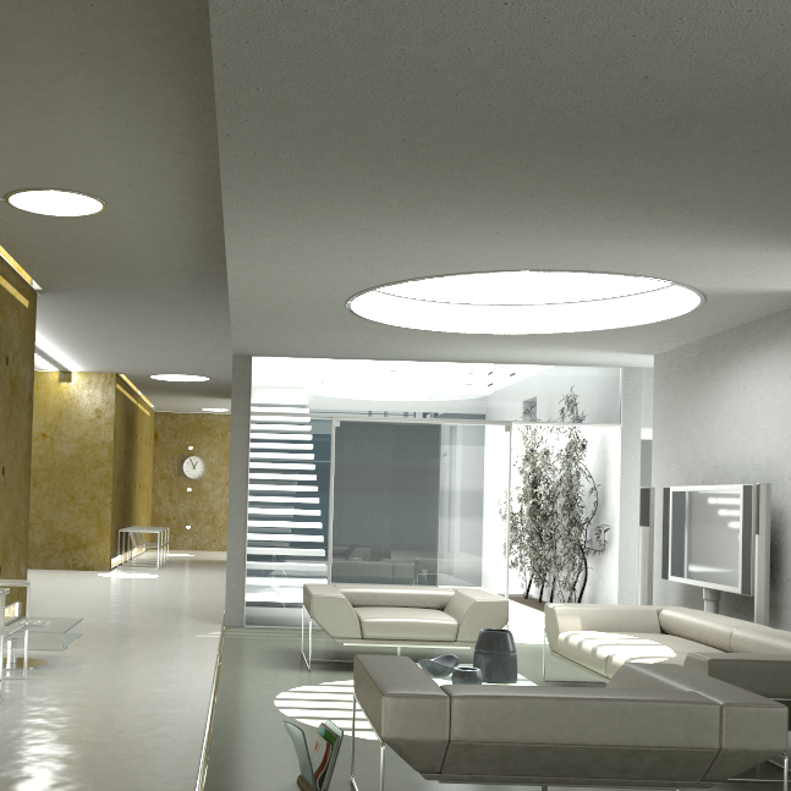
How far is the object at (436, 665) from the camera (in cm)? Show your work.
Endpoints: (421, 667), (459, 659)
Real size ≈ 23.9 cm
Size in the image = √((459 - 421)² + (667 - 659)²) = 39 px
Focal length ≈ 1080 px
Depth = focal length · real size / size in the image = 1080 · 23.9 / 39 = 661.8 cm
